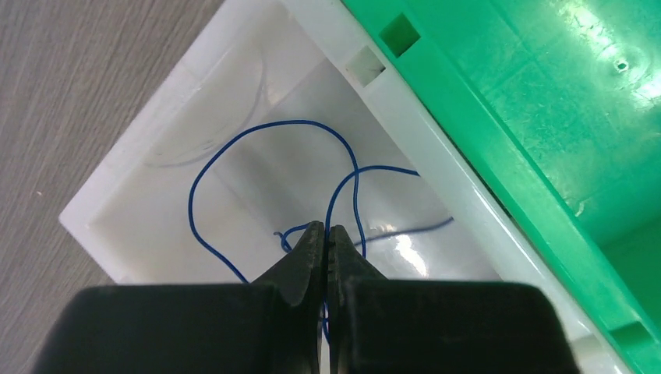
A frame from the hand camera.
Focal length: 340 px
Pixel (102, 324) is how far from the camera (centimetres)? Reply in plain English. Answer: Roughly 3.2 cm from the viewpoint.
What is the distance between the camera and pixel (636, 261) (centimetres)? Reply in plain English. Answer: 13.1 cm, roughly.
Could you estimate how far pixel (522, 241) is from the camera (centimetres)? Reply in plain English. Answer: I'd estimate 7.9 cm.
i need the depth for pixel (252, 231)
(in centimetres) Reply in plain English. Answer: Maybe 19.2 cm.
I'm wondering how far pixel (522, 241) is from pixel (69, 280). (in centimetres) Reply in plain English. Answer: Roughly 30.4 cm in a straight line.
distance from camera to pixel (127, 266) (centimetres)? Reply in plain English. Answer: Approximately 11.9 cm.
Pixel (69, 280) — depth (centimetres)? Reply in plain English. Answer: That's 25.2 cm.
